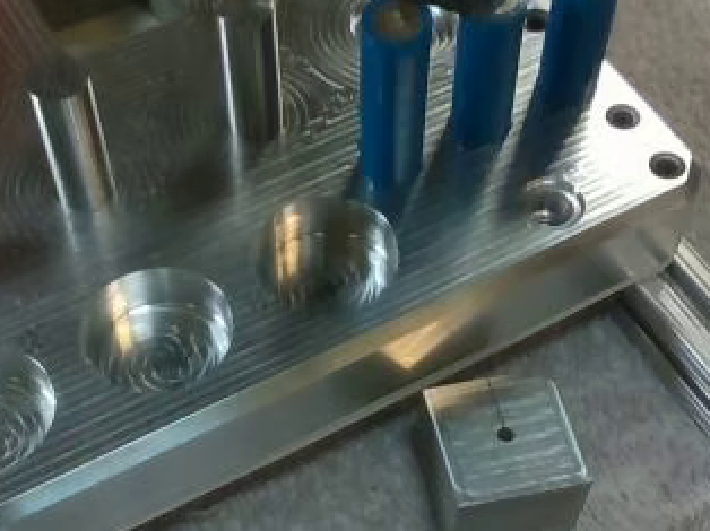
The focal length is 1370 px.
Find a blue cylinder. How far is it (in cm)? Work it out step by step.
Pixel: (396, 32)
Edges: (360, 92), (426, 92)
Size in the image = 426 − 360 = 66 px
Real size ≈ 1.8 cm
Distance = focal length × real size ÷ size in the image = 1370 × 1.8 ÷ 66 = 37.4 cm
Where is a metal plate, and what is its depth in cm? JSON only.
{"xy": [68, 439], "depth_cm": 35.4}
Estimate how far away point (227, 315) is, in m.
0.374
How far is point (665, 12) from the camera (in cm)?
51.3
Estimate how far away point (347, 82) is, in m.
0.416
